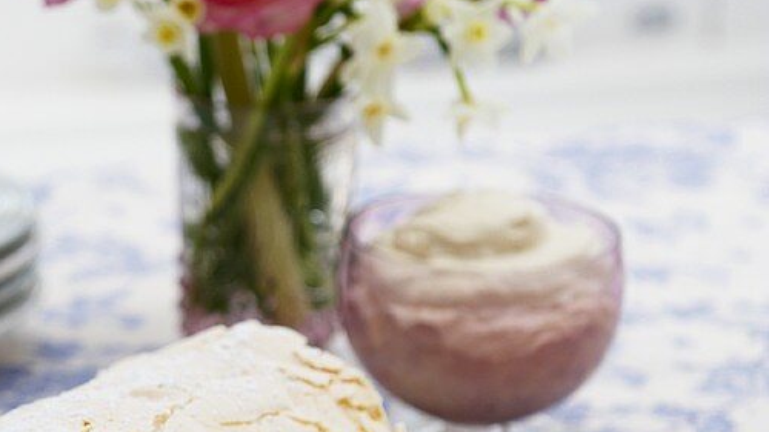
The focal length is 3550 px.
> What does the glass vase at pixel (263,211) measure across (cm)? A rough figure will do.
9 cm or so.
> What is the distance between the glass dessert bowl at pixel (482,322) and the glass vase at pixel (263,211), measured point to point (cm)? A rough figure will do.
Best guess: 13 cm.
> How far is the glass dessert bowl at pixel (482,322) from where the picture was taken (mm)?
It's roughly 1382 mm from the lens.
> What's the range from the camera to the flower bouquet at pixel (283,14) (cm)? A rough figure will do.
I'd estimate 141 cm.
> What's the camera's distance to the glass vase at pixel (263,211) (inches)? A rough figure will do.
58 in or so.
